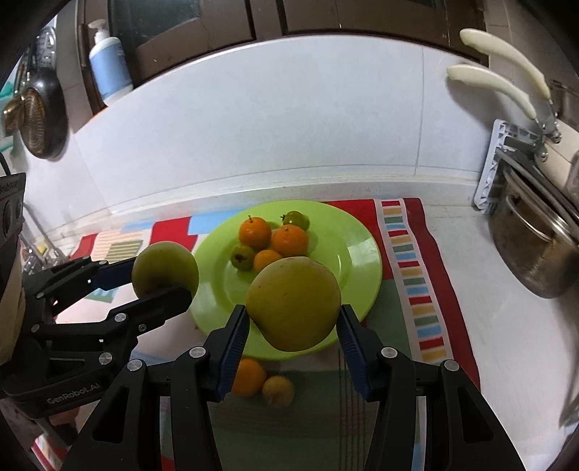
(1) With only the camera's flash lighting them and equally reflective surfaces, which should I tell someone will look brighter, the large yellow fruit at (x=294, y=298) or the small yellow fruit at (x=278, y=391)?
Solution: the large yellow fruit
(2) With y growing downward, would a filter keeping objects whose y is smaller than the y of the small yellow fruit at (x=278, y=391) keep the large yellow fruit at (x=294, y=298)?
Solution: yes
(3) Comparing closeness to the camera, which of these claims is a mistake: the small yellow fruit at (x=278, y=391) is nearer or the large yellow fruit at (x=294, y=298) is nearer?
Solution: the small yellow fruit is nearer
